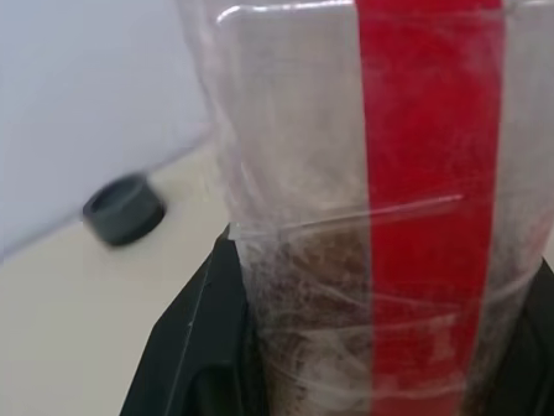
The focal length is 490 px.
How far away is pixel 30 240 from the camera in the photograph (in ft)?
1.610

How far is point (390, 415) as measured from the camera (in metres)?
0.064

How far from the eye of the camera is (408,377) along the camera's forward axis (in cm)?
6.1

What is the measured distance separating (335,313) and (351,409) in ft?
0.047

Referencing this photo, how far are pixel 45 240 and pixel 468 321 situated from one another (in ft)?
1.629

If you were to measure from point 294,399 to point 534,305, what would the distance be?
0.034 metres

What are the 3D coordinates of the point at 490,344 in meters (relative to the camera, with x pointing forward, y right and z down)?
(0.061, 0.028, 0.018)

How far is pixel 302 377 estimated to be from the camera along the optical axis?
0.213ft

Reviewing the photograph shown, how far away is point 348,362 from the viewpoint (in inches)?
2.42

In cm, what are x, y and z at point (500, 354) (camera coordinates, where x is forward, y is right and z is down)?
(6.3, 3.0, 2.0)

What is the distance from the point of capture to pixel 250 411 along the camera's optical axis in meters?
0.063

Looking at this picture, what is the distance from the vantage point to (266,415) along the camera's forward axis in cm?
7.1

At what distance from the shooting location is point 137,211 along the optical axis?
411 mm

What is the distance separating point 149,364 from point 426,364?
3.4 centimetres

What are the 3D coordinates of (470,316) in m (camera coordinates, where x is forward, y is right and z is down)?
(0.059, 0.024, 0.013)

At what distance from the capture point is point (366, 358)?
0.061 metres
